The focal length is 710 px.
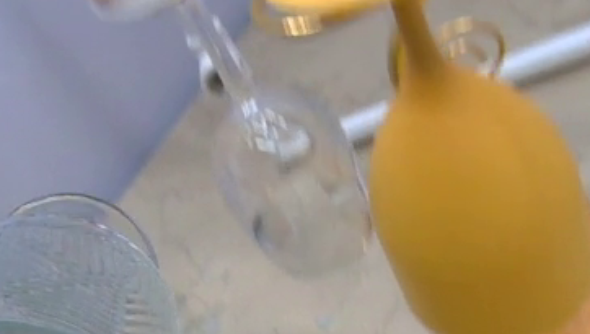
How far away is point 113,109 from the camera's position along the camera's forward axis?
2.755 ft

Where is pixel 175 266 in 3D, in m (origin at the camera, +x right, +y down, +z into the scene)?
(-0.120, 0.099, 0.691)

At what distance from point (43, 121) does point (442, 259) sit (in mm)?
607

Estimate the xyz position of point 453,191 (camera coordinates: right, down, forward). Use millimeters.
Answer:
(52, 9, 250)

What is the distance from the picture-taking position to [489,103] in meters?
0.247

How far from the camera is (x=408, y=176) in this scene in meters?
0.256

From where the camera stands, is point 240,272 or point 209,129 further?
point 209,129

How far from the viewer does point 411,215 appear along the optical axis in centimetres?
25.9

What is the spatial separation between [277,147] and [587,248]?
0.131 metres

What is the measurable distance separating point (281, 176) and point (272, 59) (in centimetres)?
58.3

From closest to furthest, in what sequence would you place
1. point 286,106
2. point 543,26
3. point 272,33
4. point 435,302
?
point 435,302 < point 286,106 < point 543,26 < point 272,33

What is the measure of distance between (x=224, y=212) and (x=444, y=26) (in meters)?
0.301

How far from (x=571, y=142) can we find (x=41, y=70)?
52.7 cm

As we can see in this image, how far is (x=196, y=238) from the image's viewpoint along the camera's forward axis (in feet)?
2.325

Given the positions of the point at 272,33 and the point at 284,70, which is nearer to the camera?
the point at 284,70

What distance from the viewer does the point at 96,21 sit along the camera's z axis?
820 mm

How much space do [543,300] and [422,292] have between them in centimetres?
4.3

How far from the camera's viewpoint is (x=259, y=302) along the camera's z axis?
61.0cm

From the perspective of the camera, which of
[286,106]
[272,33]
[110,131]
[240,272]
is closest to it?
[286,106]

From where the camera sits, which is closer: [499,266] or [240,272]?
[499,266]

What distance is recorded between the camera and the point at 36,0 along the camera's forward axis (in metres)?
0.755

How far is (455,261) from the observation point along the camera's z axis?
262 millimetres

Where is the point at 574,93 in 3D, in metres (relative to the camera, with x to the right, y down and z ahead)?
(0.228, -0.058, 0.636)
